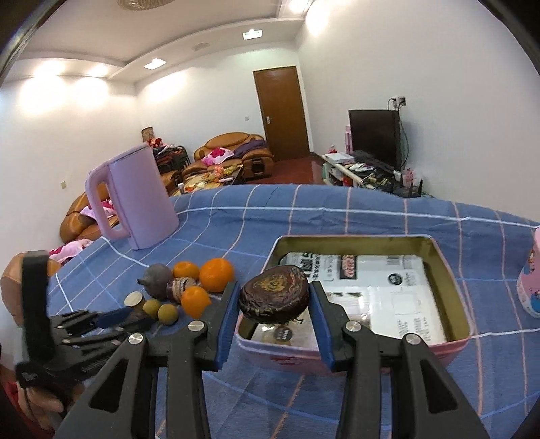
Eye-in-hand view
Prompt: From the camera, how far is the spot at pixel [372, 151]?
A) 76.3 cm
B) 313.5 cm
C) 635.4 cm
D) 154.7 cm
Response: D) 154.7 cm

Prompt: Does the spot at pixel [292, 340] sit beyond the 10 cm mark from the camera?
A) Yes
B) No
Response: A) Yes

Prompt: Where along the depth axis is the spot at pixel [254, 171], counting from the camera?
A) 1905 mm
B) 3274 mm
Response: B) 3274 mm

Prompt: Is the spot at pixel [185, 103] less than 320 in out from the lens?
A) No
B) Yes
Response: B) Yes

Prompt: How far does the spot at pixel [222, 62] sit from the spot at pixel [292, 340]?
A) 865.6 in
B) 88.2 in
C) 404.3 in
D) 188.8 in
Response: D) 188.8 in

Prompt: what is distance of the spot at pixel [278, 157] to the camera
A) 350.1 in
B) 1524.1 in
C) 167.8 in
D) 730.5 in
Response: C) 167.8 in

